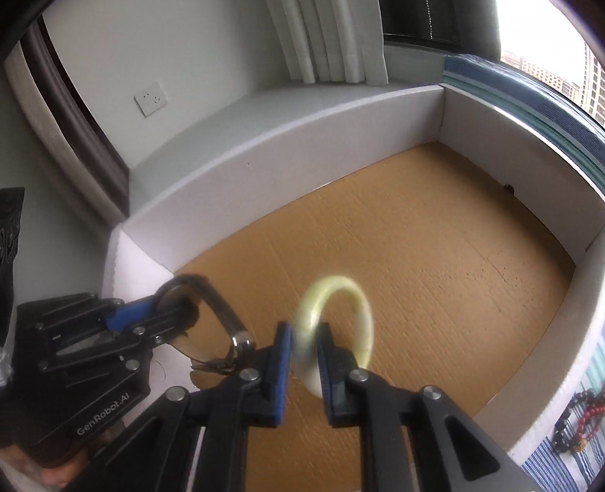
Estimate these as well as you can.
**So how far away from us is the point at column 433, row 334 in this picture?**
6.6 inches

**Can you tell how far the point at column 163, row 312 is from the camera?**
4.9 inches

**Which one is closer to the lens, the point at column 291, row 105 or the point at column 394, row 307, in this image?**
The point at column 394, row 307

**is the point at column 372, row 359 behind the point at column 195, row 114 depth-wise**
No

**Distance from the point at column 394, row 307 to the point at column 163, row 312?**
7.0 inches

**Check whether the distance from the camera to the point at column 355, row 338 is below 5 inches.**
No

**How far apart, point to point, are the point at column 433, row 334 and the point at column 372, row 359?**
2.2 inches

